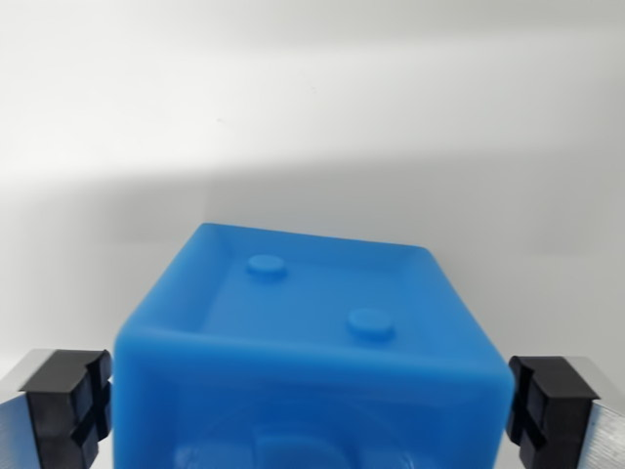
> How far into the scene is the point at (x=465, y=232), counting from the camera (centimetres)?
11.3
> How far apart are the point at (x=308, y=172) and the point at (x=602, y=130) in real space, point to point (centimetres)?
6.3
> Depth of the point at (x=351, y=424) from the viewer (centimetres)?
7.1
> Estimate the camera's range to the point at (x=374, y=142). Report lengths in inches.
4.2
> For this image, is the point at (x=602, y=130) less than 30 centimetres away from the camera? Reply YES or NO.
YES
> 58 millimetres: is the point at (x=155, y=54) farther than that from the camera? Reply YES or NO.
YES
